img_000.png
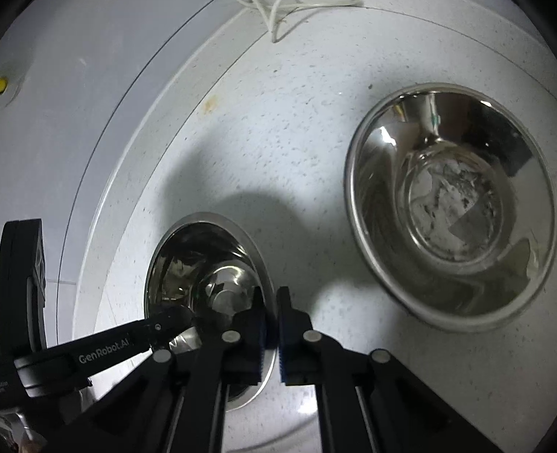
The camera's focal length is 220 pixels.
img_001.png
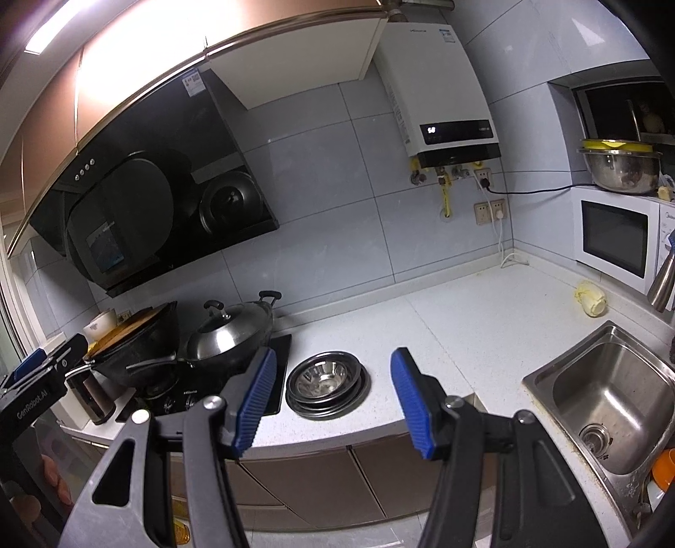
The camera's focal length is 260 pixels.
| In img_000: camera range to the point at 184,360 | 6.5 centimetres |
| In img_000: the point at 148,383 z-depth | 4.8 centimetres |
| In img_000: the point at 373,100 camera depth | 16.7 centimetres |
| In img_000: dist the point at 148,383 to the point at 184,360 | 1.8 centimetres |
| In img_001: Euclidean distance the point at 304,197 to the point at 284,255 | 34.3 centimetres |
